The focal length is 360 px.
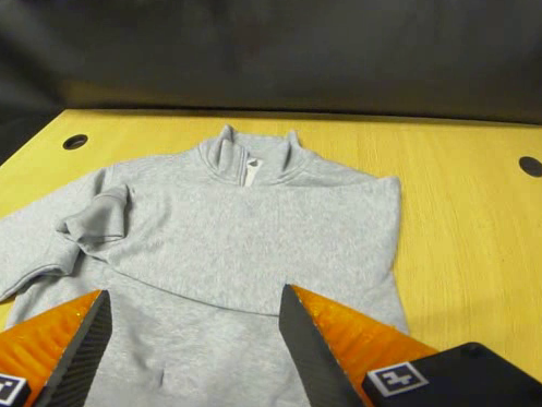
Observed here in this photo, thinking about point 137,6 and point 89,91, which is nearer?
point 137,6

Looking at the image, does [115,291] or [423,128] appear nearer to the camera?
[115,291]

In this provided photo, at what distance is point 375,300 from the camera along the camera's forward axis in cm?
33.3

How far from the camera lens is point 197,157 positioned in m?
0.55

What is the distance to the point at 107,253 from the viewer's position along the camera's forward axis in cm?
39.7

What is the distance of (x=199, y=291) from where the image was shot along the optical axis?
1.172 feet

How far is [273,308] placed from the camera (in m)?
0.33

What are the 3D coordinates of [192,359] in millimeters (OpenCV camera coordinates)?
(-62, 167, 292)

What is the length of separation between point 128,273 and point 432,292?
34.4cm

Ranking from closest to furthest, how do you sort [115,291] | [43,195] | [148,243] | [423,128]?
[115,291] < [148,243] < [43,195] < [423,128]

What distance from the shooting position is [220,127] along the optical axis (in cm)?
60.7

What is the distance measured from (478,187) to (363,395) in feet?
1.55

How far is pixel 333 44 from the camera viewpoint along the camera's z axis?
0.51 meters

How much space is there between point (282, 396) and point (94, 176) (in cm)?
46.3

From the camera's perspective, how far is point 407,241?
39.9cm

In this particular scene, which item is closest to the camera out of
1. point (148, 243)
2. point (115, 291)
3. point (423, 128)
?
point (115, 291)

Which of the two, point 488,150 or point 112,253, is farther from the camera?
point 488,150

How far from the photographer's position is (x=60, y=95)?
0.61 m

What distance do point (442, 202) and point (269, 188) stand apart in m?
0.24

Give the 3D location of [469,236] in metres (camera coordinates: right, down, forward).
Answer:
(0.253, 0.056, 0.392)

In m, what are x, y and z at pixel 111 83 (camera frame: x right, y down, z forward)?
(-0.304, -0.261, 0.590)

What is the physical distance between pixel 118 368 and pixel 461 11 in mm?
704

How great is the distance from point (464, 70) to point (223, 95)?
0.44 metres
